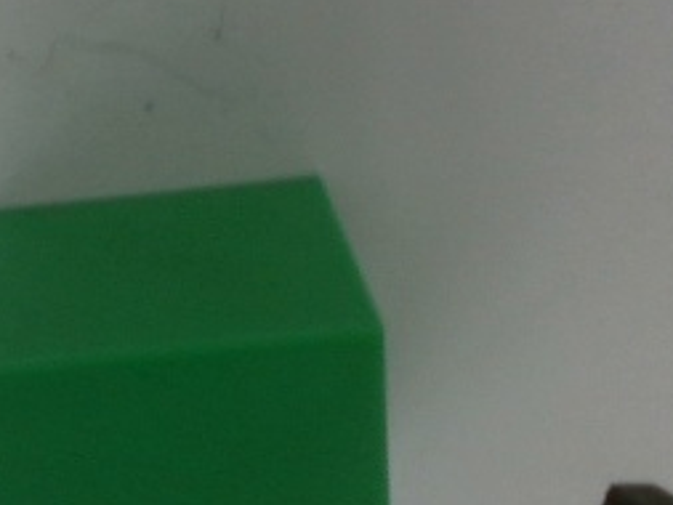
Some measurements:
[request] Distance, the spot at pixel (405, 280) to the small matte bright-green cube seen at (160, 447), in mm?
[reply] 61 millimetres
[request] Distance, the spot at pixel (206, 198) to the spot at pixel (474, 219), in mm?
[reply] 38 millimetres
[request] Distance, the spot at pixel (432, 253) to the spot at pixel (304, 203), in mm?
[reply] 23 millimetres
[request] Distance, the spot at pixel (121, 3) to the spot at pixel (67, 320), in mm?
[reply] 48 millimetres
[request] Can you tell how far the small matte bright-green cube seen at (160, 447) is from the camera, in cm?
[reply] 12.4 centimetres
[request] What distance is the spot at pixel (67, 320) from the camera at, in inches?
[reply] 5.0 inches
